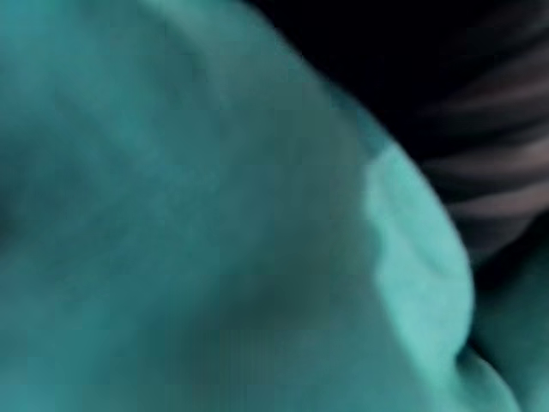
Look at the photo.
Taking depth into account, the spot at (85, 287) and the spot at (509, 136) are 95 mm apart.
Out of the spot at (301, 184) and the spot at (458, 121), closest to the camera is the spot at (301, 184).
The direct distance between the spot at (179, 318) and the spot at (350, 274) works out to 26 mm.
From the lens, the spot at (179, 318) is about 32 mm away.
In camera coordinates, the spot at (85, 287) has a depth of 30 mm.
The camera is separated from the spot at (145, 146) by 38 mm.
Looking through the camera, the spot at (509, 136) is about 70 mm away.
